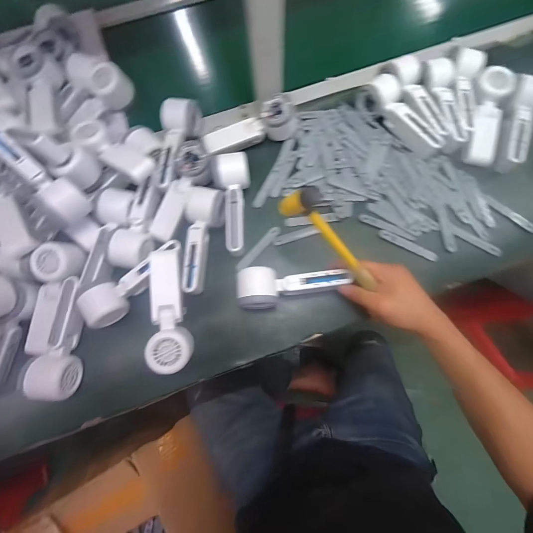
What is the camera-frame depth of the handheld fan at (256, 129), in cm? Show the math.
Edge pixels: (207, 153), (295, 109)
Actual span across the view ≈ 17.3 cm
Span in the image = √((295 - 207)² + (153 - 109)²) = 98 px
Focal length ≈ 290 px
Depth = focal length · actual span / span in the image = 290 · 17.3 / 98 = 51.2 cm
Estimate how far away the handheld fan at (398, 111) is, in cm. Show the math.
Edge pixels: (375, 76), (429, 156)
Actual span across the view ≈ 16.5 cm
Span in the image = √((429 - 375)² + (156 - 76)²) = 97 px
Depth = focal length · actual span / span in the image = 290 · 16.5 / 97 = 49.3 cm
